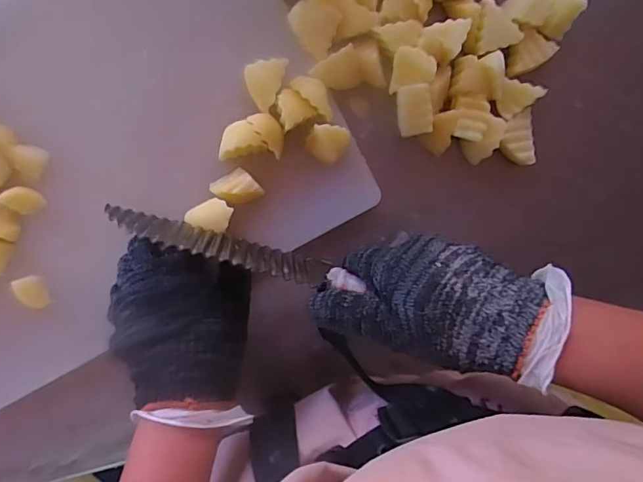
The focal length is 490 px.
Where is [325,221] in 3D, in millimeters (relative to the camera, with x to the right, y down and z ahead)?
(2, -15, 366)

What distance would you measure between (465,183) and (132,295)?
0.874ft

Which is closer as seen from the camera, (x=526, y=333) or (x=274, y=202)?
(x=526, y=333)

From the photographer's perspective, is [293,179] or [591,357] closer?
[591,357]

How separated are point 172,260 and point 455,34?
0.799ft

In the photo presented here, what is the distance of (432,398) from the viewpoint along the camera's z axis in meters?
0.298

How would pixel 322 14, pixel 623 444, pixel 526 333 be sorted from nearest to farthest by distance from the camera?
pixel 623 444
pixel 526 333
pixel 322 14

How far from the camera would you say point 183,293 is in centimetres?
29.3

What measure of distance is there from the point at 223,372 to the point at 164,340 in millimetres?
41

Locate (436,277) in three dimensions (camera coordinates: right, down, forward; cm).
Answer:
(6.2, 2.0, 27.0)

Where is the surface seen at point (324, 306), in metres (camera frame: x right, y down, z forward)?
(0.002, 0.038, 0.283)

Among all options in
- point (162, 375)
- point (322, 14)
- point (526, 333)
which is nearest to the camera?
point (526, 333)

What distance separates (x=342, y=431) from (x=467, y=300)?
0.111 metres

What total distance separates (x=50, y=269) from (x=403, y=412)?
0.875 feet

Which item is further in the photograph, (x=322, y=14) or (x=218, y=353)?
(x=322, y=14)

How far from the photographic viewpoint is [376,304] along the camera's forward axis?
0.278 metres

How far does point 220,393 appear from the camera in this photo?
0.948 ft

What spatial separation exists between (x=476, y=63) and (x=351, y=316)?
0.203 m

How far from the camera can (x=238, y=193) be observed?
1.100 feet

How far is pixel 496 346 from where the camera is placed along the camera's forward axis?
0.255 meters

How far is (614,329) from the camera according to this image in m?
0.254

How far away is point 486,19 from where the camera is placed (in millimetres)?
353

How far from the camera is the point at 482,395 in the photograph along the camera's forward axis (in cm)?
31.2
